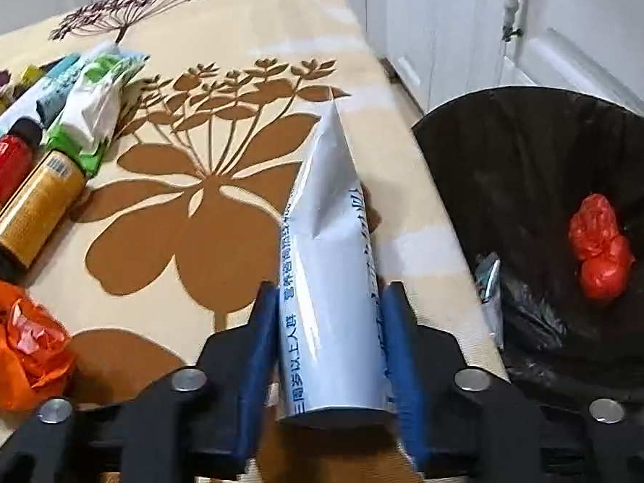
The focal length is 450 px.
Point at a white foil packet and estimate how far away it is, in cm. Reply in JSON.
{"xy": [333, 383], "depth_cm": 9.2}
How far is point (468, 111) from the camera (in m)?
0.340
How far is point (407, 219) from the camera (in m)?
0.158
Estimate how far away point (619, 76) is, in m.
0.431
